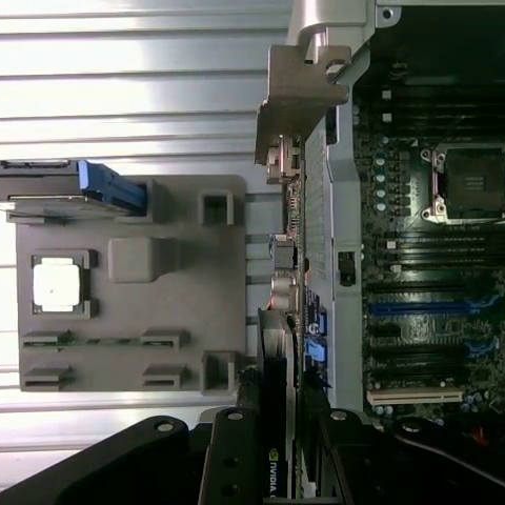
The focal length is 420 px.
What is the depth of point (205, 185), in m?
0.398
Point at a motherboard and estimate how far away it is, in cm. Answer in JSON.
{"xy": [480, 189], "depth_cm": 38.4}
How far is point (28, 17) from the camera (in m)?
0.396
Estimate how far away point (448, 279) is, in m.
0.388
